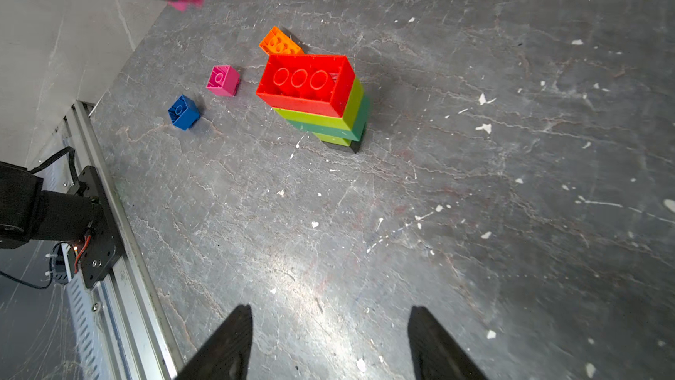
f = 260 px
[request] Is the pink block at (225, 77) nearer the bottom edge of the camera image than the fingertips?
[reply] No.
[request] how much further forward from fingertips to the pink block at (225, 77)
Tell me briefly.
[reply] About 0.285 m along the axis.
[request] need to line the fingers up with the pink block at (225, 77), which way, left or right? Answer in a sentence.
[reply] That's left.
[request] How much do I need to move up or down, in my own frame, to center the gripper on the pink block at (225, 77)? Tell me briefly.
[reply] Looks like 0.036 m up.
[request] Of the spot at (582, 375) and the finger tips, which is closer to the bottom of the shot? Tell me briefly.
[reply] The spot at (582, 375) is closer to the bottom edge than the finger tips.
